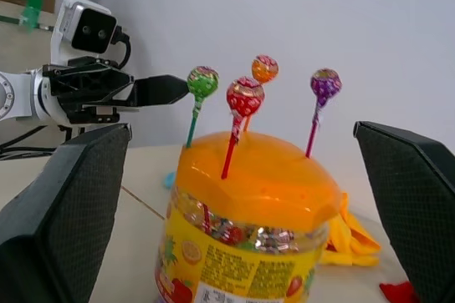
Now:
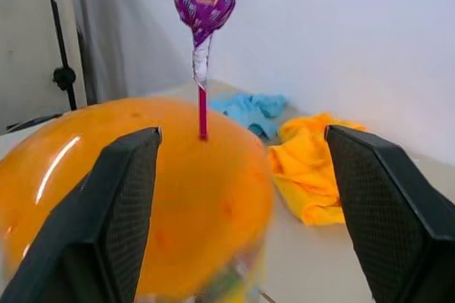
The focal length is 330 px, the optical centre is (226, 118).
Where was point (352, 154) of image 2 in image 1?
on the gripper
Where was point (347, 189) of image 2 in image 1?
on the gripper
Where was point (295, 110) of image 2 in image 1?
hidden
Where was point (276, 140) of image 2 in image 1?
hidden
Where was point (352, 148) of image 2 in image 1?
on the gripper
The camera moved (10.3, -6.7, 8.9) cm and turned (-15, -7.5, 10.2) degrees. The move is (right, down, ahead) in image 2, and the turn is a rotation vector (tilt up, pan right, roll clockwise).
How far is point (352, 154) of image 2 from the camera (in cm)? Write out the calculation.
In image 1: it moves with the camera, so can't triangulate
Estimated depth ≈ 8.5 cm
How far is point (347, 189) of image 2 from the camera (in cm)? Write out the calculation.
In image 1: it moves with the camera, so can't triangulate
Estimated depth ≈ 8.9 cm
